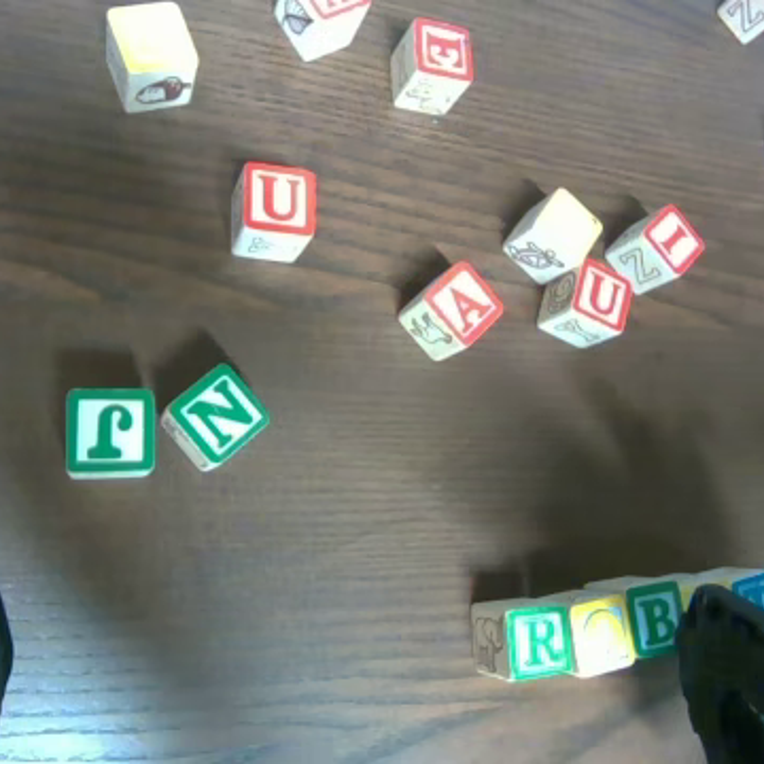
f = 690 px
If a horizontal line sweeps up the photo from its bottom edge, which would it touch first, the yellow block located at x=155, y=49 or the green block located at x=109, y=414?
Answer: the green block
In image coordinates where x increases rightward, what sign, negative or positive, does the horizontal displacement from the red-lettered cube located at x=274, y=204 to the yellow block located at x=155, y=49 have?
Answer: negative
